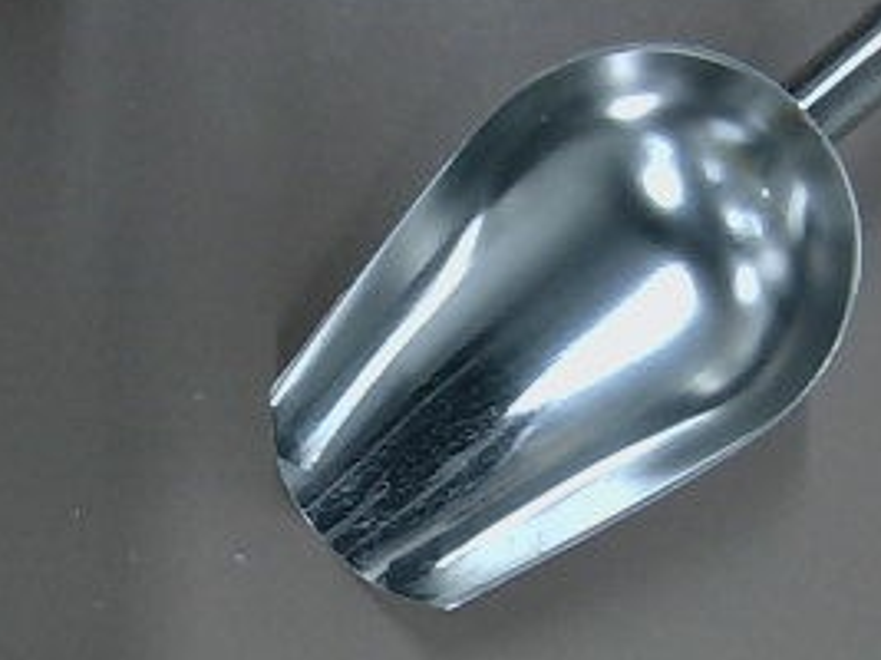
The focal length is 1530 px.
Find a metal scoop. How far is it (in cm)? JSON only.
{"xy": [572, 328], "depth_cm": 36.1}
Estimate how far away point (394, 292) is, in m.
0.363
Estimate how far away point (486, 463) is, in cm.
36.6
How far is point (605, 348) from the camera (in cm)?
36.1
